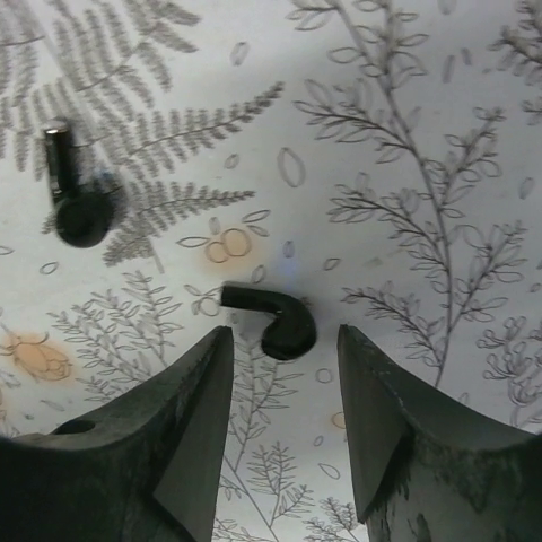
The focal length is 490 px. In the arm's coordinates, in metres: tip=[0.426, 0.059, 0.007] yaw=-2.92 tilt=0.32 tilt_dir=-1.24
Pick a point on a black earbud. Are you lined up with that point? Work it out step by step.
Black earbud: at (287, 335)
Going straight down, the gripper lands at: (284, 336)
Offset right in the image ≈ 0.001 m
Offset up in the image ≈ 0.001 m
Image right, in the arm's axes = (cos(yaw), sin(yaw)) = (cos(-2.92), sin(-2.92)) = (-0.976, -0.220)
Image up, in the arm's axes = (-sin(yaw), cos(yaw)) = (0.220, -0.976)
Move = offset right · image right + offset up · image up = 0.001 · (-0.976, -0.220) + 0.001 · (0.220, -0.976) = (-0.001, -0.001) m
Target = tip + move = (0.426, 0.059) + (-0.001, -0.001) = (0.425, 0.058) m
Distance to move = √((-0.001)² + (-0.001)²) = 0.001 m
Lined up (within 0.02 m)? 0.001 < 0.02, so yes
